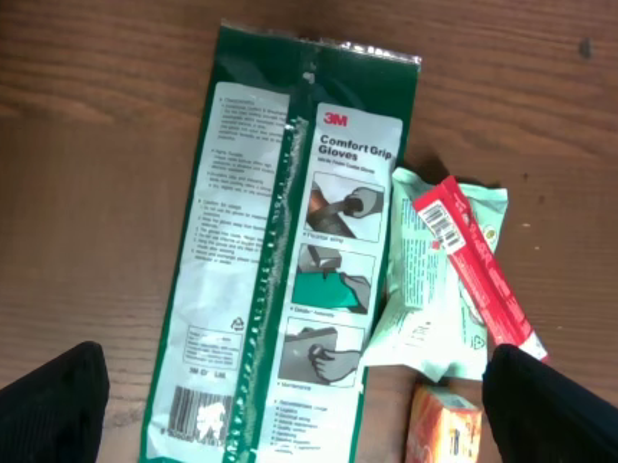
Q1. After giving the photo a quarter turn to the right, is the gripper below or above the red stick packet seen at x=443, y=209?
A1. above

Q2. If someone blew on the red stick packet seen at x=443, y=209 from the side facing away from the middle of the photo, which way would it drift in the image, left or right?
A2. left

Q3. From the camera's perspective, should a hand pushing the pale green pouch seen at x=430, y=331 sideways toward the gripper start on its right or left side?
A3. right

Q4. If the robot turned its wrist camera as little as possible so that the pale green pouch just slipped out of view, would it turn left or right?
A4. left

